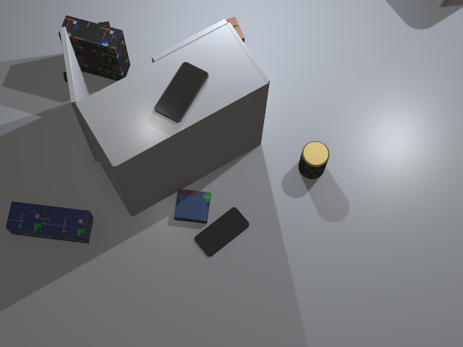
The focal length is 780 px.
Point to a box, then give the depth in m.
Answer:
(192, 206), 2.125 m

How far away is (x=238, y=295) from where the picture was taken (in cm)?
207.5

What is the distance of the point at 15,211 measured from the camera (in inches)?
81.54

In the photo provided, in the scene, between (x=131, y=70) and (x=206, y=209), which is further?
(x=131, y=70)

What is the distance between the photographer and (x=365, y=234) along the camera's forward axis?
84.13 inches

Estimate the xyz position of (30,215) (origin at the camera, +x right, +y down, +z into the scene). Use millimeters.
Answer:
(-532, 110, 2068)

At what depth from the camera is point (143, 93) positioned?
1.832 metres

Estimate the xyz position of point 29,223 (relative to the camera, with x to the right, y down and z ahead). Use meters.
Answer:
(-0.532, 0.132, 2.060)

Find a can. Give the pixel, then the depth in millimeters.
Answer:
(313, 160), 2090 millimeters

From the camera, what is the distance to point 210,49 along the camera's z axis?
1.874 metres

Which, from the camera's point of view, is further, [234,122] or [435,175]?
[435,175]

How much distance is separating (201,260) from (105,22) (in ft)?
2.510

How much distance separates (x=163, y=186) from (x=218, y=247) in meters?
0.221

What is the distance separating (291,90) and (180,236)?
541mm

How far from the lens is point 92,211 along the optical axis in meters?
2.146

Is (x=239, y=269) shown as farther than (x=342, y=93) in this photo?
No

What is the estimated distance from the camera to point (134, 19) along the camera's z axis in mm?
2349

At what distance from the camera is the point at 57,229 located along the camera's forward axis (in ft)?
6.747

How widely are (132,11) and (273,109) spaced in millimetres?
530
